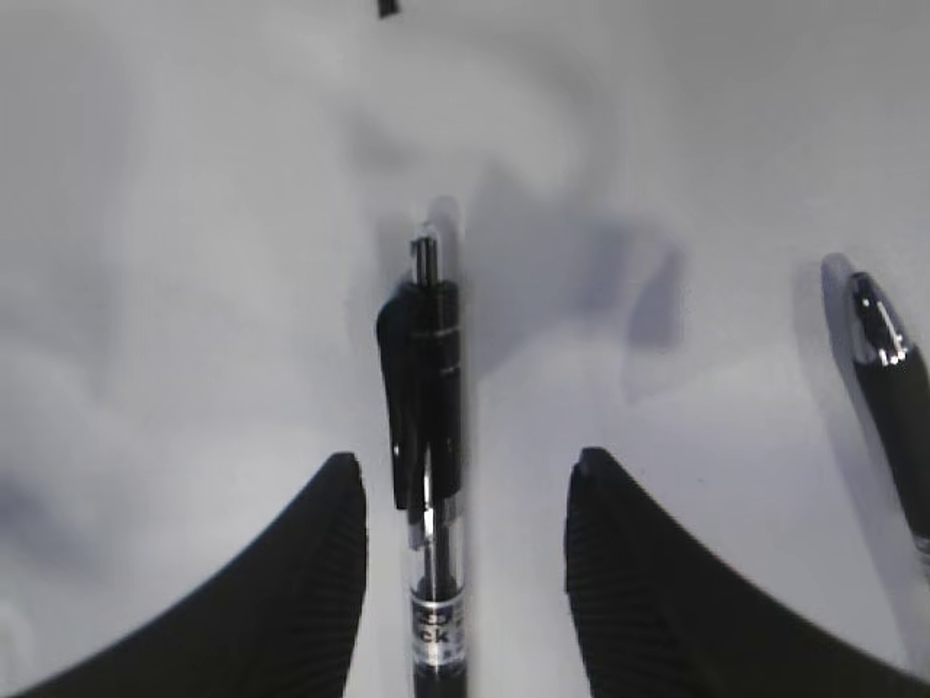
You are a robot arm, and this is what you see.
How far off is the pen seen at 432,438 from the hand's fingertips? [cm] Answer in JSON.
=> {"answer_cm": 1.9}
